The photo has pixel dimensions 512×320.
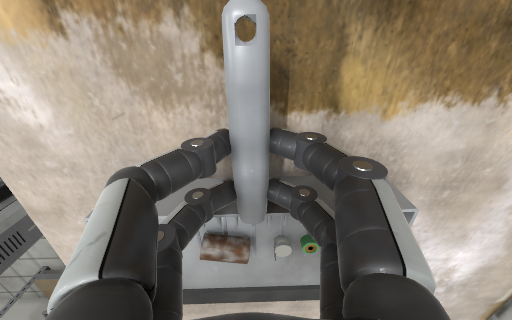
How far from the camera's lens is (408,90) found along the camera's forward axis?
0.511 feet

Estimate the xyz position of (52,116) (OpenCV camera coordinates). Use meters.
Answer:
(-0.158, -0.034, 0.159)

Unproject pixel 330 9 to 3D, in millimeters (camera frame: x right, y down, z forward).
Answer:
(47, -96, 130)

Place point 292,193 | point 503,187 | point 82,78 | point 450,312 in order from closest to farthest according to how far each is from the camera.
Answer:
point 292,193 < point 82,78 < point 503,187 < point 450,312

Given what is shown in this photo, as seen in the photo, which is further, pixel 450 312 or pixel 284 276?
pixel 450 312

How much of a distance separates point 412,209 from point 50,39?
0.903ft

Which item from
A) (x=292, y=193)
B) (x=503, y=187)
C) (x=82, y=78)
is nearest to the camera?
(x=292, y=193)

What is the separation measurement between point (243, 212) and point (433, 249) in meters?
0.257

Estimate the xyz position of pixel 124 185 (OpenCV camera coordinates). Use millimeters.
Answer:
(-44, 9, 69)

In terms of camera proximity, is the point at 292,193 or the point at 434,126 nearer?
the point at 292,193

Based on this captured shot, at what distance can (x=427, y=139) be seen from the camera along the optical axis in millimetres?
176

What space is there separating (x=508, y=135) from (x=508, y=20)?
0.315 feet

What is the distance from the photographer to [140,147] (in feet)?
0.570

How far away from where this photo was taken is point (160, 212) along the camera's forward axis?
0.495 ft

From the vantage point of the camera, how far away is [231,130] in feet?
0.355

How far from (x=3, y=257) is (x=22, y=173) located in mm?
612

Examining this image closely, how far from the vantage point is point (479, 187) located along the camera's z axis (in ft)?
0.665

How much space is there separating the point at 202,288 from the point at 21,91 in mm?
268

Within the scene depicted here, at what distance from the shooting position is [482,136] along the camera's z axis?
17.6 cm

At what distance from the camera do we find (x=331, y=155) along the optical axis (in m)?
0.090

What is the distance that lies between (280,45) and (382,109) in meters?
0.095

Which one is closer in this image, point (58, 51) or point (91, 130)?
point (58, 51)

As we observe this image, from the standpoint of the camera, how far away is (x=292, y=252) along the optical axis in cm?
23.8
